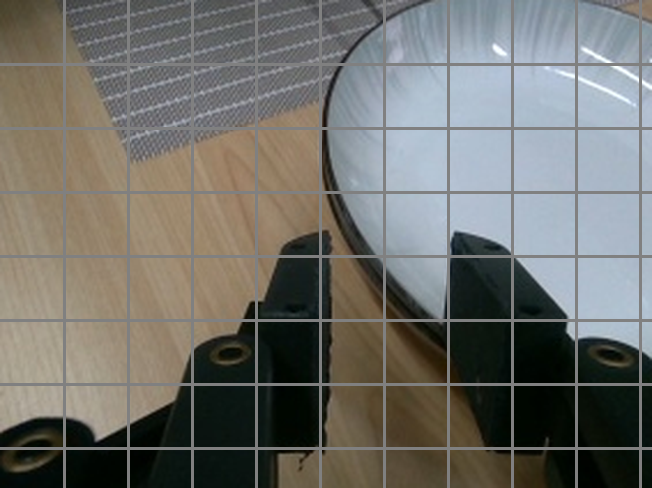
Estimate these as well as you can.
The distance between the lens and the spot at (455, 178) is 19 cm.
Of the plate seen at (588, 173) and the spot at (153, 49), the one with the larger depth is the spot at (153, 49).
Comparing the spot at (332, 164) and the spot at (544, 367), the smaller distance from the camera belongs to the spot at (544, 367).
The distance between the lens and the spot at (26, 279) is 17 cm.
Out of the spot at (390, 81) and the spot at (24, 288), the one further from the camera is the spot at (390, 81).
